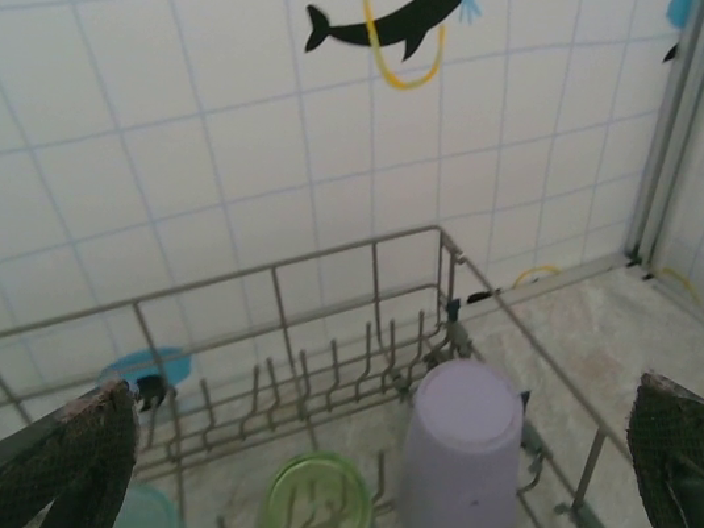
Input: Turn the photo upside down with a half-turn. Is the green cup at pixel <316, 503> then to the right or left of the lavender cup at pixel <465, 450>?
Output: right
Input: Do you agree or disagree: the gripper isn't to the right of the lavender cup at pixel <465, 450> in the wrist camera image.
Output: agree
